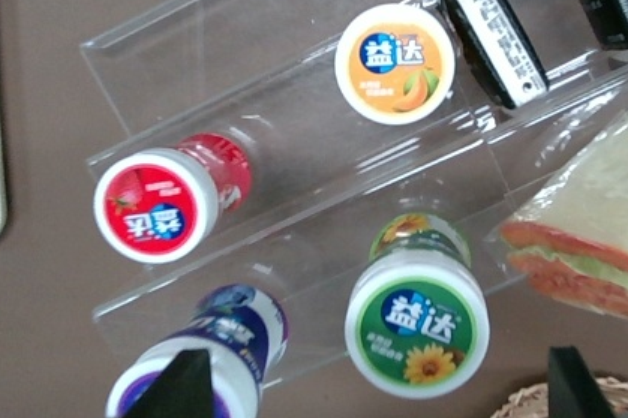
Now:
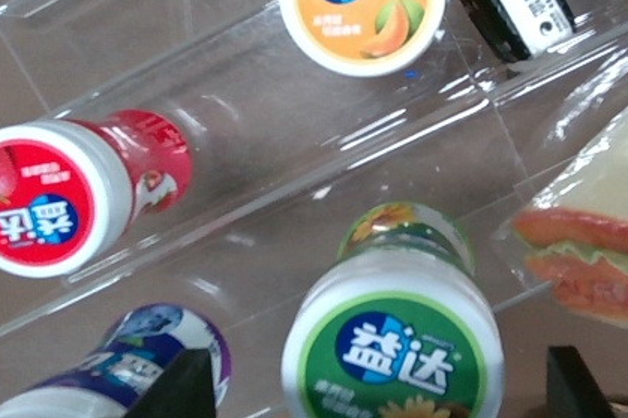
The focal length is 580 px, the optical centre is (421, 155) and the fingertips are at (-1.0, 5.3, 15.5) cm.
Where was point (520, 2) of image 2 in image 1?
[509, 67]
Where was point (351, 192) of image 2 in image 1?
[380, 204]
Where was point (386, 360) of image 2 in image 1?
[413, 320]
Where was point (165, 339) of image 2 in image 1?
[246, 309]
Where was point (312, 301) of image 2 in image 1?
[365, 283]
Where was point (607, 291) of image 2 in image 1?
[563, 281]
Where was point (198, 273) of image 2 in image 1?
[263, 262]
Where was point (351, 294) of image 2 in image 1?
[391, 278]
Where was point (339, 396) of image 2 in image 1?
[382, 343]
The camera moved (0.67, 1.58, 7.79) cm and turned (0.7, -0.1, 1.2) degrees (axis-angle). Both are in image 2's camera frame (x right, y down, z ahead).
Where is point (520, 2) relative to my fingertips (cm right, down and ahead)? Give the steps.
Same point in image 1: (509, 67)
Lens distortion: small
Without the rotation = (509, 67) rotated by (-0.7, 0.1, -1.2) degrees = (508, 72)
Shift in y = 72 − 2 = 70 px
Pixels from centre = 72 − 155 = -83 px
Depth = (focal length × move down − pixels from centre × move ahead) ÷ shift = (580 × 1.58 − (-83) × 7.79) ÷ 70 = (916.4 − (-646.57)) ÷ 70 = 1562.97 ÷ 70 = 22.3 cm
Right of the camera = (x − centre x) × depth ÷ focal length = (520 − 421) × 22.3 ÷ 580 = 3.8 cm
Down from the camera = (y − centre y) × depth ÷ focal length = (2 − 155) × 22.3 ÷ 580 = -5.9 cm
Offset = (right, down, depth) − fingertips = (3.8, -5.9, 22.3) − (-1.0, 5.3, 15.5) = (4.8, -11.2, 6.8) cm
Between the fingers? no
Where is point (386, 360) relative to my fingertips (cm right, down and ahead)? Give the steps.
Same point in image 1: (413, 320)
Lens distortion: small
Without the rotation = (413, 320) rotated by (-0.7, 0.1, -1.2) degrees = (418, 328)
Shift in x = 418 − 386 = 32 px
Pixels from centre = 418 − 421 = -3 px
Depth = (focal length × move right − pixels from centre × move ahead) ÷ shift = (580 × 0.67 − (-3) × 7.79) ÷ 32 = (388.6 − (-23.37)) ÷ 32 = 411.97 ÷ 32 = 12.9 cm
Right of the camera = (x − centre x) × depth ÷ focal length = (386 − 421) × 12.9 ÷ 580 = -0.8 cm
Down from the camera = (y − centre y) × depth ÷ focal length = (360 − 155) × 12.9 ÷ 580 = 4.6 cm
Offset = (right, down, depth) − fingertips = (-0.8, 4.6, 12.9) − (-1.0, 5.3, 15.5) = (0.2, -0.7, -2.6) cm
Between the fingers? maybe
